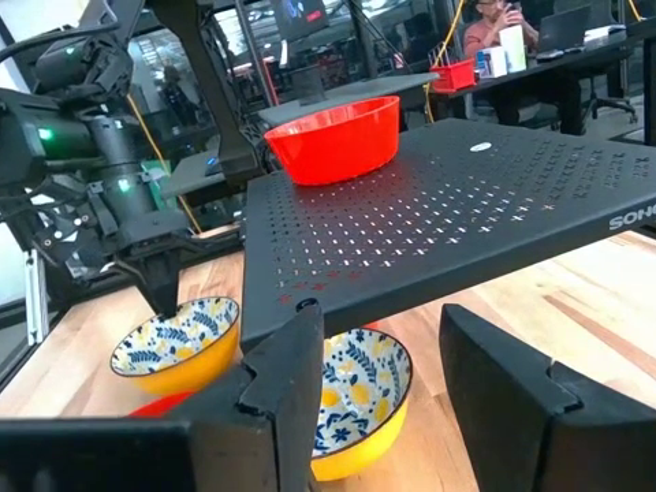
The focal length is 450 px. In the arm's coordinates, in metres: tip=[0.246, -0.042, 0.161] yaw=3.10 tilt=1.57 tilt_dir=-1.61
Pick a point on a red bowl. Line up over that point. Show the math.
Red bowl: at (334, 144)
Where the gripper would land: below the image
Offset right in the image ≈ -0.012 m
Offset up in the image ≈ 0.257 m
Image right, in the arm's axes = (cos(yaw), sin(yaw)) = (cos(3.10), sin(3.10)) = (-0.999, 0.042)
Image up, in the arm's axes = (-sin(yaw), cos(yaw)) = (-0.042, -0.999)
Move = offset right · image right + offset up · image up = -0.012 · (-0.999, 0.042) + 0.257 · (-0.042, -0.999) = (0.001, -0.257) m
New position = tip + move = (0.246, -0.042) + (0.001, -0.257) = (0.247, -0.299) m
Distance to move = √(0.001² + (-0.257)²) = 0.257 m
Lined up already (within 0.02 m)? 0.257 ≥ 0.02, so no
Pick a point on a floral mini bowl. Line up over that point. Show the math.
Floral mini bowl: at (368, 362)
Where the gripper would land: below the image
Offset right in the image ≈ -0.030 m
Offset up in the image ≈ 0.184 m
Image right, in the arm's axes = (cos(yaw), sin(yaw)) = (cos(3.10), sin(3.10)) = (-0.999, 0.042)
Image up, in the arm's axes = (-sin(yaw), cos(yaw)) = (-0.042, -0.999)
Move = offset right · image right + offset up · image up = -0.030 · (-0.999, 0.042) + 0.184 · (-0.042, -0.999) = (0.022, -0.185) m
New position = tip + move = (0.246, -0.042) + (0.022, -0.185) = (0.268, -0.227) m
Distance to move = √(0.022² + (-0.185)²) = 0.186 m
Lined up already (within 0.02 m)? 0.186 ≥ 0.02, so no
